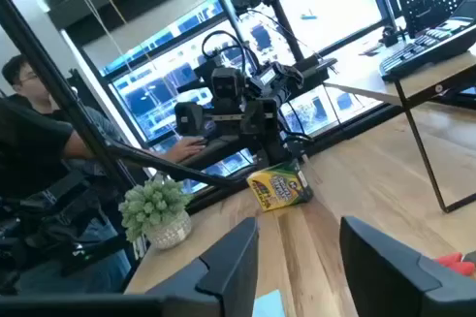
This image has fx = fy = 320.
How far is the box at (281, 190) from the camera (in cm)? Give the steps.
True span ≈ 7.5 cm
Endpoints: (273, 167), (286, 205)
Apparent span = √((286 - 273)² + (205 - 167)²) = 40 px
Distance = focal length × true span / apparent span = 320 × 7.5 / 40 = 60.0 cm
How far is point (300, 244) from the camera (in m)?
0.449
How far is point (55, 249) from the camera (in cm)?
80.0
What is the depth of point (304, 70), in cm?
113.8
